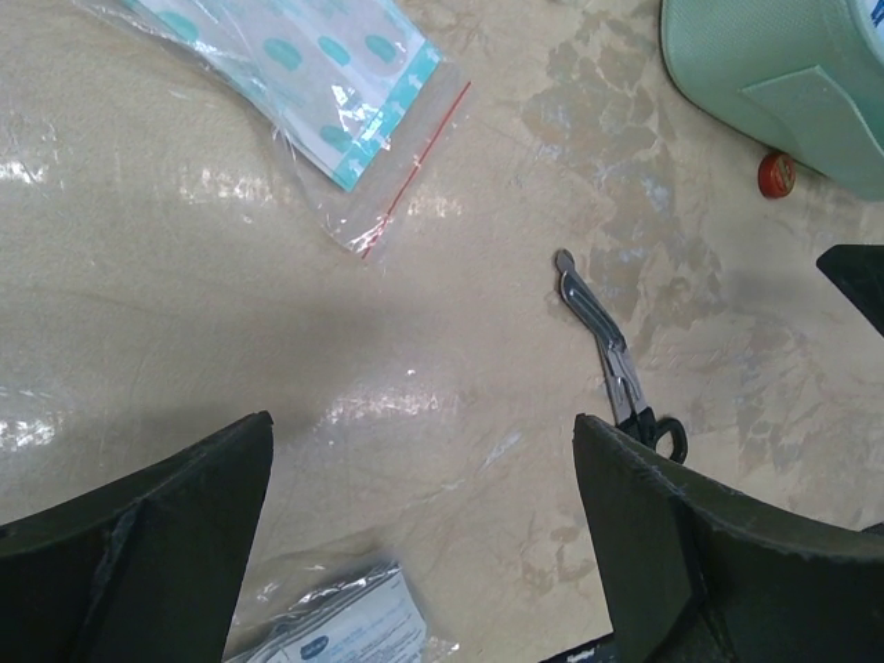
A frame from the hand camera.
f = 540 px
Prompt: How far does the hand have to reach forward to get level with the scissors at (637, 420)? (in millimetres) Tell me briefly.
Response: 73 mm from the fingertips.

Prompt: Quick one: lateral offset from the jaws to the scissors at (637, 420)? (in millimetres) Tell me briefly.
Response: 106 mm right.

